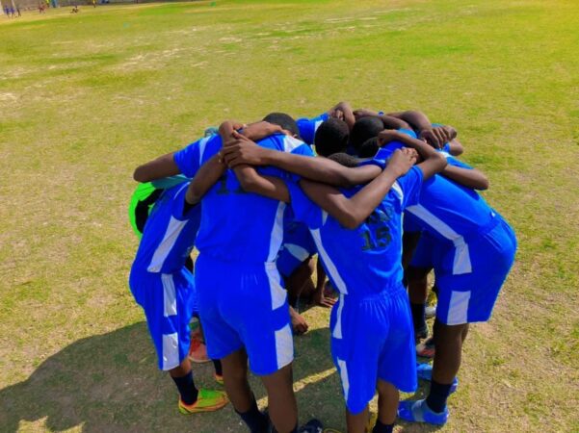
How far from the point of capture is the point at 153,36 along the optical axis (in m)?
19.5

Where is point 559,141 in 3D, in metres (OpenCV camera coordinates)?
(3.98, -1.10, 6.96)

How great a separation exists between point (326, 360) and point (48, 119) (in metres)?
8.36

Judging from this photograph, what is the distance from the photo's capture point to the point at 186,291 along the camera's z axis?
117 inches

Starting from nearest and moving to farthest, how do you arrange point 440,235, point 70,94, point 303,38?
point 440,235 < point 70,94 < point 303,38

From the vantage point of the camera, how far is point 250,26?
2045cm

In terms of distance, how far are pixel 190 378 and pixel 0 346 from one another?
191 centimetres

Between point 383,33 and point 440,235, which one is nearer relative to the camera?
point 440,235

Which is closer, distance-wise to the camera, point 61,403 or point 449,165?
point 449,165

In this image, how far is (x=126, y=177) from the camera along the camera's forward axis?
22.0ft

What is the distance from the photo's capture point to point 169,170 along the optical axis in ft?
8.66

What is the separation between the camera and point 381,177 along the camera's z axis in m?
2.32

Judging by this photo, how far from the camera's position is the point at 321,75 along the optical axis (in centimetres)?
1145

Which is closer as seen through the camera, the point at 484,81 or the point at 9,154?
the point at 9,154

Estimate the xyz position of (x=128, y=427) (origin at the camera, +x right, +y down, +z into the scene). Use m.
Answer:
(-1.07, 1.40, 3.13)

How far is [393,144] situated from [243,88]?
871 centimetres

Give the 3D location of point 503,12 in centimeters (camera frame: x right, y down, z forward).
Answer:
(876, -835, 1933)

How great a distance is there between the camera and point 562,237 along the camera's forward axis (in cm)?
477

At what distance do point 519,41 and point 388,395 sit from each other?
46.6 feet

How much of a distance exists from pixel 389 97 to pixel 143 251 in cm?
772

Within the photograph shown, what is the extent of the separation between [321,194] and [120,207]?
432 centimetres

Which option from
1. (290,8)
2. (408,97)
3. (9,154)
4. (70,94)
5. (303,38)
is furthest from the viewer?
(290,8)

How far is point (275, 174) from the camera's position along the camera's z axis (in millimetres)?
2375
